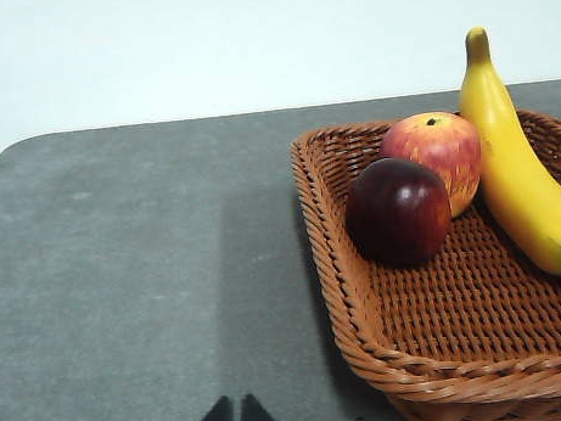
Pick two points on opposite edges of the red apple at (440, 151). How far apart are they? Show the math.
Actual size ≈ 6.7 cm
Endpoints: (402, 119), (478, 183)
Size in pixels = √((478 − 402)² + (183 − 119)²) = 99 px
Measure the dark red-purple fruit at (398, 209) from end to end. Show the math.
Actual size ≈ 6.5 cm
Endpoints: (398, 158), (398, 264)
Size in pixels = 264 − 158 = 106 px
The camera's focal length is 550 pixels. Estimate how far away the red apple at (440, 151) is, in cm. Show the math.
Distance from the camera = focal length × actual size ÷ size in pixels = 550 × 6.7 ÷ 99 = 37.2 cm
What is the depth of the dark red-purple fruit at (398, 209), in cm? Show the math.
Distance from the camera = focal length × actual size ÷ size in pixels = 550 × 6.5 ÷ 106 = 33.7 cm
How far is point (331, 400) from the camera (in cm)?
28.0
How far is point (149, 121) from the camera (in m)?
0.706
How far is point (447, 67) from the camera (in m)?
0.688
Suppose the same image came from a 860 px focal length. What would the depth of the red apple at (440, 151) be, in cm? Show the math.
Distance from the camera = focal length × actual size ÷ size in pixels = 860 × 6.7 ÷ 99 = 58.2 cm
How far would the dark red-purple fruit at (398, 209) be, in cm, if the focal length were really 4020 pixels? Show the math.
Distance from the camera = focal length × actual size ÷ size in pixels = 4020 × 6.5 ÷ 106 = 246.5 cm
